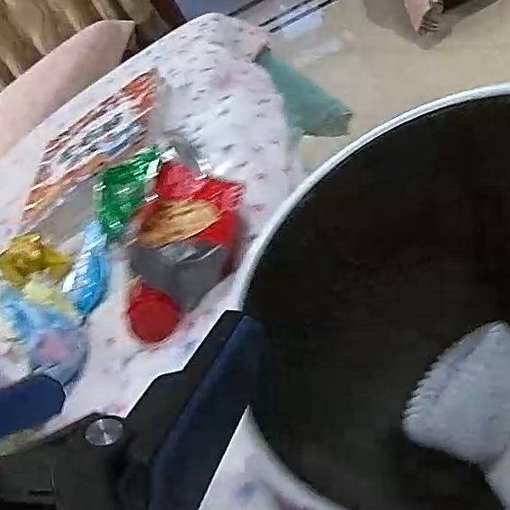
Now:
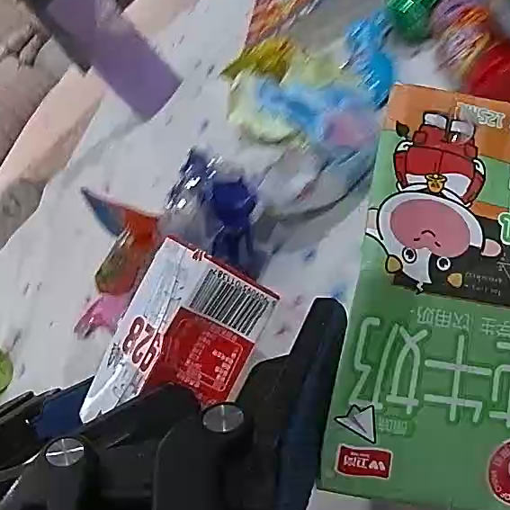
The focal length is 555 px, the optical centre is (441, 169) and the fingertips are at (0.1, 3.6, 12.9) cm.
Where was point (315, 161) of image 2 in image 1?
[29, 362]
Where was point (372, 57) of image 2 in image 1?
[93, 260]
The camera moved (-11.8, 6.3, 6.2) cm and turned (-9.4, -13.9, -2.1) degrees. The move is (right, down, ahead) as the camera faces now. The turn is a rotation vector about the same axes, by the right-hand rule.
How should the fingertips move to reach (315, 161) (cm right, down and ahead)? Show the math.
In image 1: (29, 362)
Lens distortion: too large to triangulate
Depth by eye ≈ 24.0 cm
Right of the camera ≈ -5.6 cm
Down from the camera ≈ -0.3 cm
From the fingertips = (right, down, depth) − fingertips = (-5.6, -0.3, 24.0) − (0.1, 3.6, 12.9) = (-5.7, -3.9, 11.1) cm
Would closing now pinch that exact spot? no
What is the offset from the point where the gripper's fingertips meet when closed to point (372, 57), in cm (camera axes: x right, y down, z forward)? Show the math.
In image 1: (93, 260)
Lens distortion: too large to triangulate
Depth by eye ≈ 32.0 cm
Right of the camera = (x − centre x) × depth ÷ focal length = (372 − 441) × 32.0 ÷ 555 = -4.0 cm
Down from the camera = (y − centre y) × depth ÷ focal length = (57 − 169) × 32.0 ÷ 555 = -6.5 cm
From the fingertips = (right, down, depth) − fingertips = (-4.0, -6.5, 32.0) − (0.1, 3.6, 12.9) = (-4.1, -10.1, 19.1) cm
Would closing now pinch that exact spot? no
